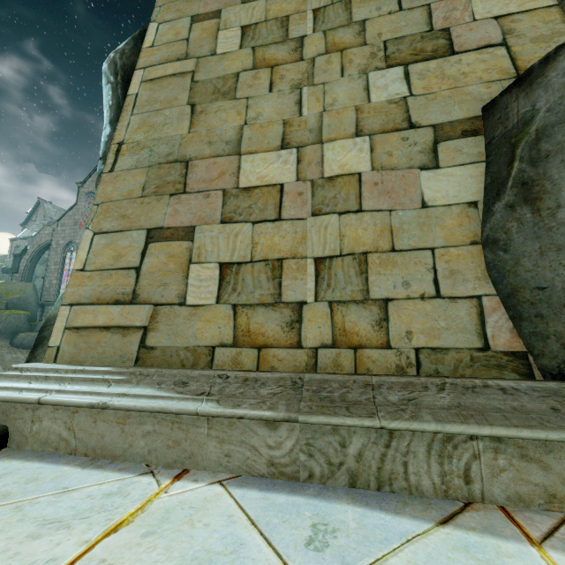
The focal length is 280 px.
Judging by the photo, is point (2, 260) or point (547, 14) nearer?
point (547, 14)

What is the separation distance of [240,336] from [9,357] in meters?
32.2

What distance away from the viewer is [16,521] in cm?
111

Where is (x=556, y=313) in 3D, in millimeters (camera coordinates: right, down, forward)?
(1469, 168, 1514)

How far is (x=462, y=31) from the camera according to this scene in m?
2.29

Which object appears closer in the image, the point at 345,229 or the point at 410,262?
the point at 410,262

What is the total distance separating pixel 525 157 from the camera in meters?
1.66

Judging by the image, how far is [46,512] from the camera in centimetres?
117

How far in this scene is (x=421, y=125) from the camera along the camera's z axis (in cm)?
213

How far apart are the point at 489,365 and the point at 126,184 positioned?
3.15m

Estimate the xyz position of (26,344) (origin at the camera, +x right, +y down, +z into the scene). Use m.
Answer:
(-23.52, 5.71, 25.91)

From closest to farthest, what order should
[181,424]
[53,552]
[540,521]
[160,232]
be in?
[53,552] < [540,521] < [181,424] < [160,232]

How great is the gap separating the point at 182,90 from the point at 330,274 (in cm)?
246

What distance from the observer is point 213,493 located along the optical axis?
4.33 feet

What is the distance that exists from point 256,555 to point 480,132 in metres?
2.70

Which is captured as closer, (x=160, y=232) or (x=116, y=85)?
(x=160, y=232)

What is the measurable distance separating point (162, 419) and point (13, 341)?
1324 inches

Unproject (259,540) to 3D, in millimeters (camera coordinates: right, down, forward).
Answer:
(-81, 924, 1011)

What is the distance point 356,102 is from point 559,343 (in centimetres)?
216

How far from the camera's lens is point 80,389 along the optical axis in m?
1.89

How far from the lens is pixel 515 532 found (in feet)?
3.48

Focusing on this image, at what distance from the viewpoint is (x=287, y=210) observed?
2.18 metres

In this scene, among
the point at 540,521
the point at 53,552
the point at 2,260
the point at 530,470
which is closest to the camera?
the point at 53,552
